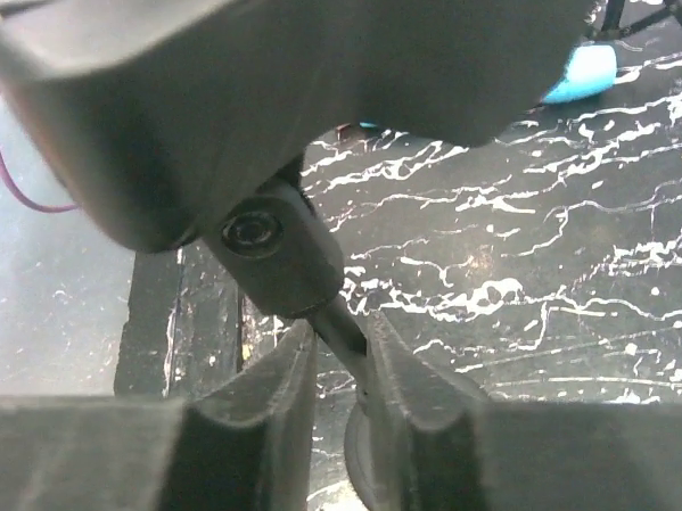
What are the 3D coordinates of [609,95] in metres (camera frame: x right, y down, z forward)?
(0.252, -0.150, 0.413)

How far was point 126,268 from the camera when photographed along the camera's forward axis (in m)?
0.469

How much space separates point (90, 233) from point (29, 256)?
0.083 metres

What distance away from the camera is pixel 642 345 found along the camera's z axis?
295 millimetres

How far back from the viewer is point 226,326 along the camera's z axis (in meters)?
0.401

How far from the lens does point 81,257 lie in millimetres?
499

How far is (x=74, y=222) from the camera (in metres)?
0.536

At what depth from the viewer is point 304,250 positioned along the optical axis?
104mm

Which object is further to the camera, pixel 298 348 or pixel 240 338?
pixel 240 338

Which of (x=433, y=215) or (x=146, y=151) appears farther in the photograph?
(x=433, y=215)

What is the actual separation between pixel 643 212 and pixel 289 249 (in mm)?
349

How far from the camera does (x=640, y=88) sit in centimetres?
40.8

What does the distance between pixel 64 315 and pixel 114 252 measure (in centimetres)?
8.2

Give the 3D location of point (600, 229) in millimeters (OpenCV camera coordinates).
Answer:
(204, -21, 347)

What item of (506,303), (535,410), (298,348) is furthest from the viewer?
(506,303)

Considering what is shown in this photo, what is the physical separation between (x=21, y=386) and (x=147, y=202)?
18.81 inches

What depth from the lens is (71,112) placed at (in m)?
0.052

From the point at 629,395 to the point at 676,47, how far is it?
1.141 feet

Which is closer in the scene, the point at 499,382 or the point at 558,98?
the point at 499,382

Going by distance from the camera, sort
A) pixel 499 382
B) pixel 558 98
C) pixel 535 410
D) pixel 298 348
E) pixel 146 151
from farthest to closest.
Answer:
pixel 558 98 > pixel 499 382 > pixel 298 348 > pixel 146 151 > pixel 535 410

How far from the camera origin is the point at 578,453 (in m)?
0.031

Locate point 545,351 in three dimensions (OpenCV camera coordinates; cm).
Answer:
(14.5, 6.8, 31.1)

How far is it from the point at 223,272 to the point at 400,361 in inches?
14.10
